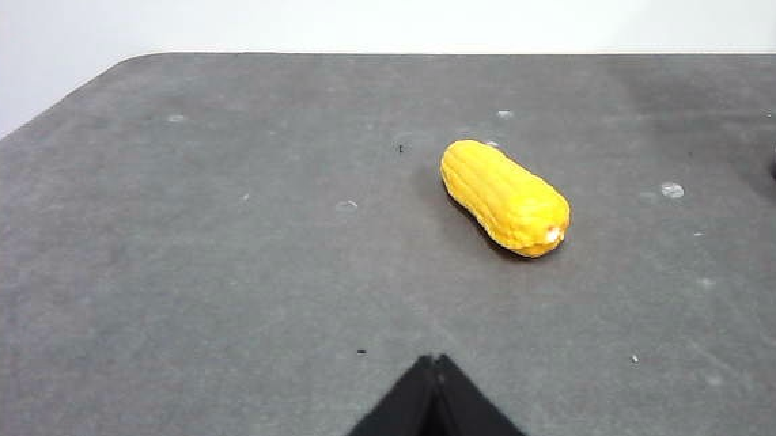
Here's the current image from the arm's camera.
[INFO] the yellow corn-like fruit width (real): 1.8 inches
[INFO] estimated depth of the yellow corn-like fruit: 14.1 inches
